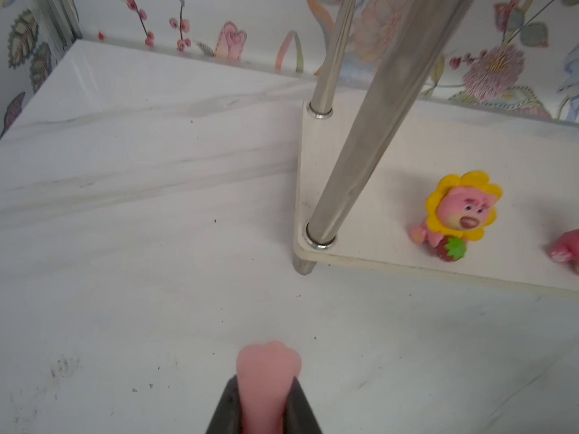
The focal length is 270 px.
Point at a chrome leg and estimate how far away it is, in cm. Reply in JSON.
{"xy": [434, 17], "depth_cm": 9.9}
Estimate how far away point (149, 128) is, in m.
0.370
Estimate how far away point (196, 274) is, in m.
0.284
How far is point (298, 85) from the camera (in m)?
0.449
